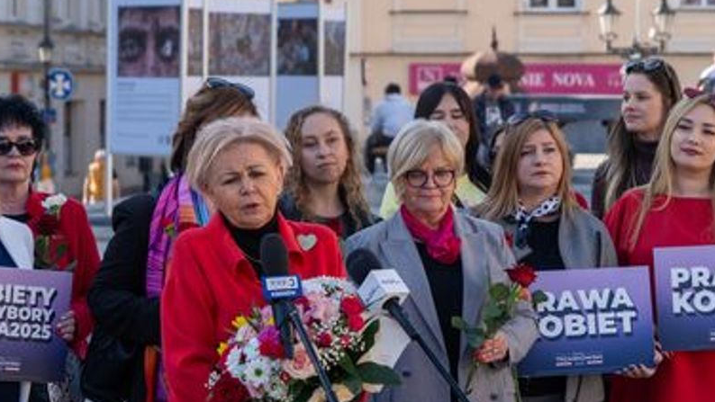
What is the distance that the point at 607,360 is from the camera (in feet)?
21.3

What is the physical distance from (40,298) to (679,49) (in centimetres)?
3006

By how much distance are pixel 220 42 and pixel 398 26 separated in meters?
11.2

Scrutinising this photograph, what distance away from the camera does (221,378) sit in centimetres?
504

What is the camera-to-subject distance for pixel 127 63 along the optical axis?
23.7 meters

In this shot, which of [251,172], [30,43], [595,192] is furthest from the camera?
[30,43]

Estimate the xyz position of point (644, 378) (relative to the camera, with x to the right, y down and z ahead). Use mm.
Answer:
(1063, 658, 6762)

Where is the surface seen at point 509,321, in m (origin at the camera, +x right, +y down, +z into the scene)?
(0.51, 0.41, 6.15)

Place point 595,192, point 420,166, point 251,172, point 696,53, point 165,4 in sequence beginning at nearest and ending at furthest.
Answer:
1. point 251,172
2. point 420,166
3. point 595,192
4. point 165,4
5. point 696,53

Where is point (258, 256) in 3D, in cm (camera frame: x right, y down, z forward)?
(-29, 16, 531)

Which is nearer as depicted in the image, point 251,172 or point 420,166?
point 251,172

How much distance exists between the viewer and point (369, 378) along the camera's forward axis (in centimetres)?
499

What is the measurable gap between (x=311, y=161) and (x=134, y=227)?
86 centimetres

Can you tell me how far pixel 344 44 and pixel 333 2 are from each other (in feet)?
17.3

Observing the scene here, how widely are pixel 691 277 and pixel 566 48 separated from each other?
29399mm

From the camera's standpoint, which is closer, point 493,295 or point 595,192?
point 493,295

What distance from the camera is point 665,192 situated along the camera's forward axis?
266 inches

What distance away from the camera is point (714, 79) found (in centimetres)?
1208

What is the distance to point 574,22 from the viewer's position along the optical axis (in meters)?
35.6

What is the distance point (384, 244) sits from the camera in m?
6.28

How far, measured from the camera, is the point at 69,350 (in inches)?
263

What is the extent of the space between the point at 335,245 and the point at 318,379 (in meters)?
0.70

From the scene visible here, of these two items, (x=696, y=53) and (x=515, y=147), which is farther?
(x=696, y=53)
